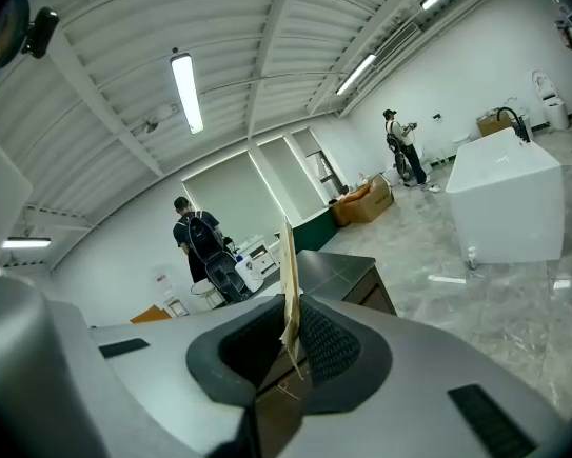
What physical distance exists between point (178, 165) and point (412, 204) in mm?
4237

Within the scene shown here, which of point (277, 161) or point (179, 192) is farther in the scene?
point (277, 161)

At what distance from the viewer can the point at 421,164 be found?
2.86 m

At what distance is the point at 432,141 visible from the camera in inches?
99.43

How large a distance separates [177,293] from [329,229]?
3143mm

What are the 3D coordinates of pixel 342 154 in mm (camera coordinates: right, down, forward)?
(1597, -2092, 4025)

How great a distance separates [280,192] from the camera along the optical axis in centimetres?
352.3

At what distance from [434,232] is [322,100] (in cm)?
395.9

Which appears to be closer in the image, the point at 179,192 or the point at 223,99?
the point at 223,99

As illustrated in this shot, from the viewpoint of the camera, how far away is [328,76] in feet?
8.04

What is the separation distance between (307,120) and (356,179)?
7.181ft

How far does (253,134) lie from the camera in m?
3.17

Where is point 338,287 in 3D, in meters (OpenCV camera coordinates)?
(0.141, 0.162, 0.409)

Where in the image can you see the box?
[288, 278]

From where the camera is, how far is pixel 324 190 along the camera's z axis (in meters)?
3.79

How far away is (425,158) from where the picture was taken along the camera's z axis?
2.80 m

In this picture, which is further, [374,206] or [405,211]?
[374,206]

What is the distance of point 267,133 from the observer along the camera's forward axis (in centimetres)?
350.8
